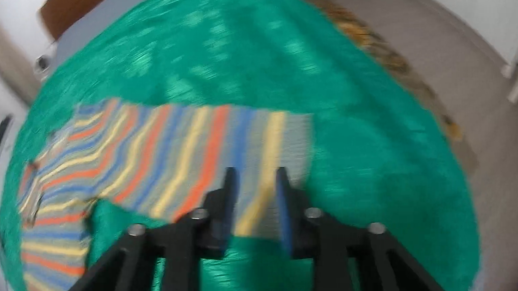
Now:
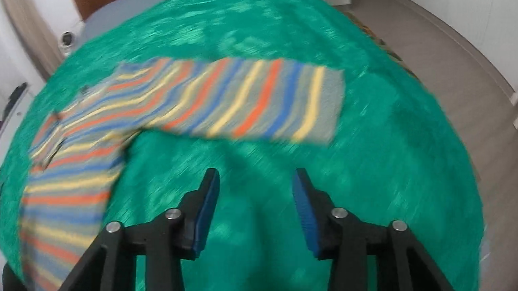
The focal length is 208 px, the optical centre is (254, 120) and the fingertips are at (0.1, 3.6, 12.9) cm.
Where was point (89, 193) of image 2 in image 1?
[69, 263]
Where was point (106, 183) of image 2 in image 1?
[81, 257]
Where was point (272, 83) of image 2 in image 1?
[217, 143]
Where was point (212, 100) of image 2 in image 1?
[156, 166]
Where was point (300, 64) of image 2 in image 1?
[251, 113]
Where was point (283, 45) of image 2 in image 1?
[234, 75]
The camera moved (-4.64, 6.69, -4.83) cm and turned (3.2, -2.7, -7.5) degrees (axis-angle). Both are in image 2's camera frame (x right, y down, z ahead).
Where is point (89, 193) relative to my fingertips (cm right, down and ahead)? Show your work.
Match in image 1: (69, 263)
Lens distortion: too large to triangulate
Depth by eye ≈ 18.3 cm
Right of the camera ≈ -20.3 cm
Down from the camera ≈ 9.0 cm
From the fingertips = (right, down, depth) − fingertips = (-20.3, 9.0, 18.3) − (0.1, 3.6, 12.9) = (-20.4, 5.4, 5.4) cm
If I closed now, would that point be between the fingertips? no
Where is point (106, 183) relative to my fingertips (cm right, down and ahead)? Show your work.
Match in image 1: (81, 257)
Lens distortion: too large to triangulate
Depth by eye ≈ 18.7 cm
Right of the camera ≈ -17.1 cm
Down from the camera ≈ 7.4 cm
From the fingertips = (right, down, depth) − fingertips = (-17.1, 7.4, 18.7) − (0.1, 3.6, 12.9) = (-17.2, 3.8, 5.8) cm
If I closed now, would that point be between the fingertips? no
